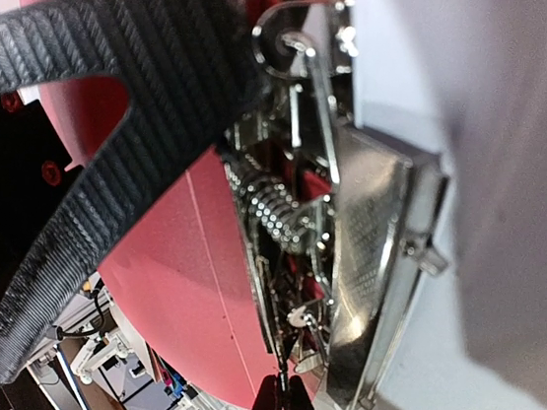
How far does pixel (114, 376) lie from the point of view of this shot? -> Maybe 385.1 cm.
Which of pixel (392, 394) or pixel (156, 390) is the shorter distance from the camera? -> Pixel (392, 394) sits closer.
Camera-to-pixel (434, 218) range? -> Estimated at 4.1 cm.
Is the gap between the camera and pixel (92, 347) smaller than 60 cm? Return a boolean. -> false
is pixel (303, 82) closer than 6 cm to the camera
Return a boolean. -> true
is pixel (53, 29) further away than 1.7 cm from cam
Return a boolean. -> true
